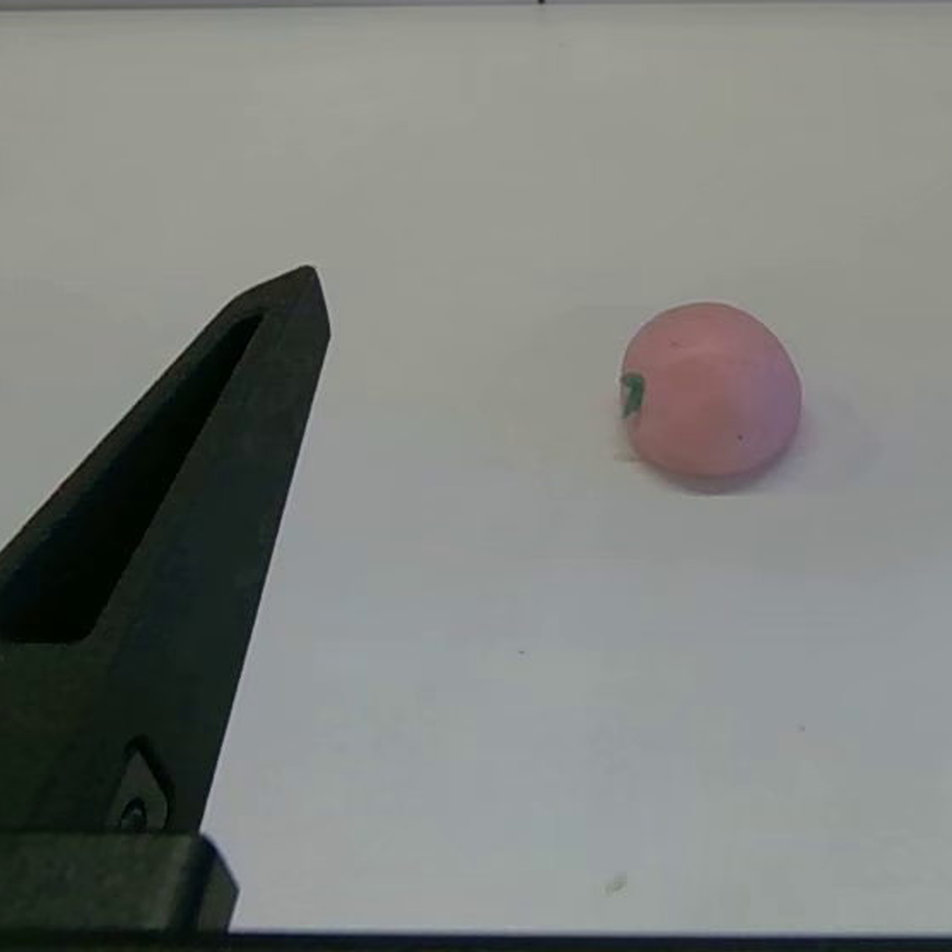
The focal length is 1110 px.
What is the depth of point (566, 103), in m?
0.60
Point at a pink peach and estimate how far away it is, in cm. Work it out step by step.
Pixel: (713, 381)
Opposite edges: (622, 390), (800, 390)
Apparent span = 800 - 622 = 178 px
True span ~ 5.8 cm
Distance from the camera = focal length * true span / apparent span = 1110 * 5.8 / 178 = 36.2 cm
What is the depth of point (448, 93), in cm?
61.5
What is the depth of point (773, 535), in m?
0.36
